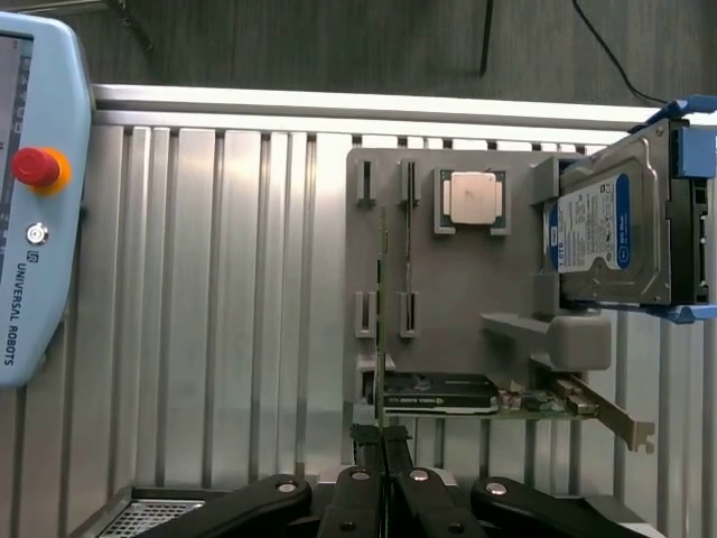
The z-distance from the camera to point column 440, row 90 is 49 inches.
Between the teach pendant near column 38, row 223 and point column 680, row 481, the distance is 23 inches.
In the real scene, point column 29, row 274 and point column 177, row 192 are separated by 5 inches, point to point.
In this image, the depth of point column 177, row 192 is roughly 15 inches.
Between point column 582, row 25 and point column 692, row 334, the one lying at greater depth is point column 582, row 25.
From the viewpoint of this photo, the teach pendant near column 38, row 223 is 13 inches away.
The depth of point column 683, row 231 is 9 inches.
